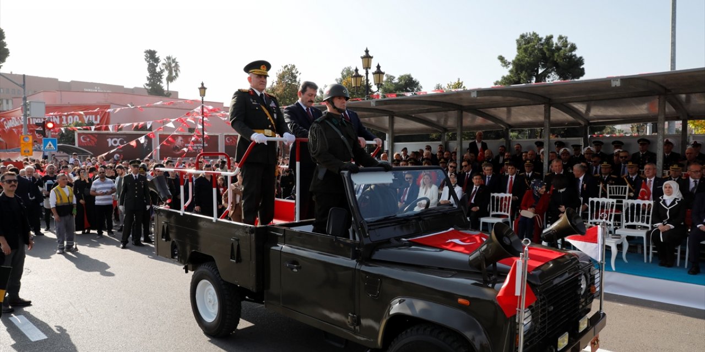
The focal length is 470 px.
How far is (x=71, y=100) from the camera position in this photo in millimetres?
53469

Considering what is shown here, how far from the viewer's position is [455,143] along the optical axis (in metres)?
16.5

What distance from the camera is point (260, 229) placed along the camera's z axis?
4227 mm

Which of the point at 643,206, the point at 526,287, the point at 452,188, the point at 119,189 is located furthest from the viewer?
the point at 119,189

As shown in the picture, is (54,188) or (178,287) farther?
(54,188)

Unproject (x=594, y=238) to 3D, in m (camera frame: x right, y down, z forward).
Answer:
(2.06, 0.53, 3.98)

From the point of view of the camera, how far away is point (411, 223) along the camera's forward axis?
3939 millimetres

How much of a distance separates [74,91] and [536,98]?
55749mm

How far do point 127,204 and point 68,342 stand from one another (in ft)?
20.3

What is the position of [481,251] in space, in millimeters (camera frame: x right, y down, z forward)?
(793, 461, 2865)

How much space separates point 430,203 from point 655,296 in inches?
182

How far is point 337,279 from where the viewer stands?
139 inches

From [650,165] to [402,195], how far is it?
6.96 meters

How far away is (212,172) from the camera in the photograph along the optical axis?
15.4 ft

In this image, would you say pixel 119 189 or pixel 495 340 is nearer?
pixel 495 340

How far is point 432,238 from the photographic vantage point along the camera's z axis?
3.80m

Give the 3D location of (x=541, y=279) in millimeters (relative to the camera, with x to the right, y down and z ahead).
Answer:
(1204, 661, 2973)

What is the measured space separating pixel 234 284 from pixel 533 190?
7.09 metres

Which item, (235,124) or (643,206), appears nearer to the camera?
(235,124)

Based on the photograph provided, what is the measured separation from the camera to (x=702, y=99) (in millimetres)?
9836

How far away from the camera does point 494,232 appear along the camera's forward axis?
2721mm

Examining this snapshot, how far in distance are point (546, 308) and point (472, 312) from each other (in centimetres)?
57

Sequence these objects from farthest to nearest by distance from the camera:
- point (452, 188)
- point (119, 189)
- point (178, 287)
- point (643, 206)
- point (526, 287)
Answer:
point (119, 189) > point (643, 206) > point (178, 287) > point (452, 188) > point (526, 287)
